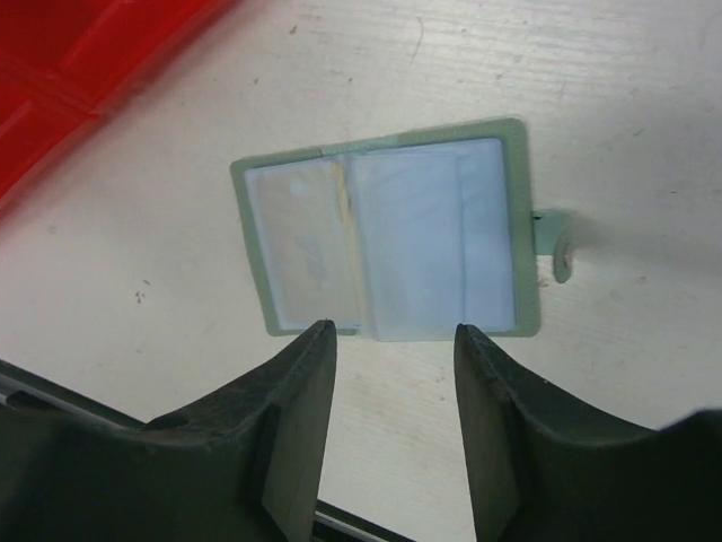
<question>Can you tell me which is farther away, pixel 273,174 or pixel 60,394?</question>
<answer>pixel 60,394</answer>
<question>Camera-to-pixel 153,75 range?</question>
<answer>roughly 0.288 m</answer>
<question>Estimate the camera's range to pixel 377,125.</question>
<answer>roughly 0.241 m</answer>
<question>Is pixel 700,306 more than 0.09 m from where the picture was taken?</question>
<answer>yes</answer>
<question>What distance is pixel 52,26 from the camera at?</question>
<answer>roughly 0.266 m</answer>
<question>Does pixel 709,289 sit beyond the 0.08 m mark from the camera?</question>
<answer>yes</answer>
<question>How far apart, point to point, are pixel 377,125 and pixel 60,394?</question>
<answer>roughly 0.365 m</answer>
